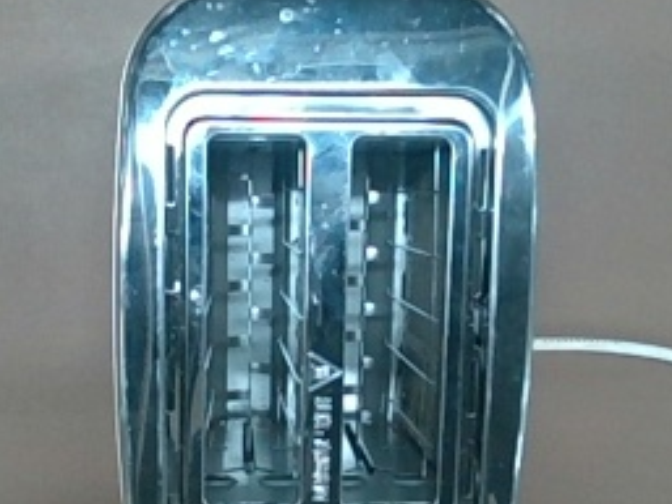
- Figure out whether the toaster at pixel (325, 322) or the spot at pixel (14, 265) is nearer the camera.
- It looks like the toaster at pixel (325, 322) is nearer.
- Can you tell how far the spot at pixel (639, 471) is from the camera?
- The spot at pixel (639, 471) sits about 58.1 cm away.
- Are the camera and the spot at pixel (6, 168) separated by more than 100 cm? (yes/no)
- no
- Which is closer to the camera if you compare the spot at pixel (628, 215) and the spot at pixel (291, 283)?
- The nearer one is the spot at pixel (291, 283).
- Compare the spot at pixel (393, 113) with the spot at pixel (581, 270): which one is closer to the camera?
- The spot at pixel (393, 113), I think.
- Please compute the straight-line distance between the spot at pixel (628, 215) and the toaster at pixel (325, 322).
- Estimated: 25.9 cm.
